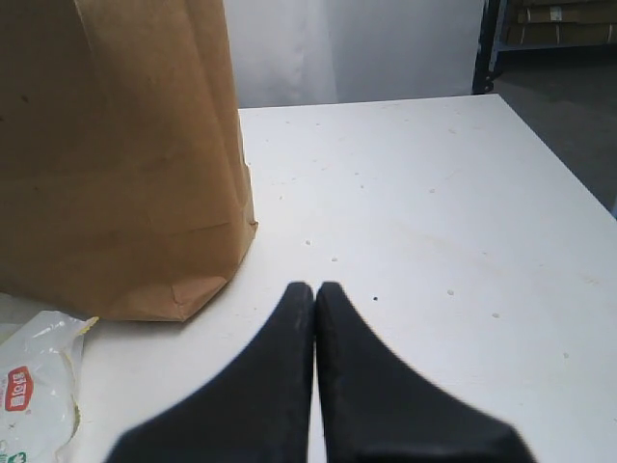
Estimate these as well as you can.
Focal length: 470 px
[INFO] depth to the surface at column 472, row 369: 32.0 cm
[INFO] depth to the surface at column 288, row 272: 40.4 cm
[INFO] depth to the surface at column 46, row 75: 25.8 cm
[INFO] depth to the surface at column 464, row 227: 45.1 cm
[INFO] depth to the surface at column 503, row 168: 53.8 cm
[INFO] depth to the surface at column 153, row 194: 31.7 cm
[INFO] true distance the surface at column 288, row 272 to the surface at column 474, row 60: 65.3 cm
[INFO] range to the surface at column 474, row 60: 87.1 cm
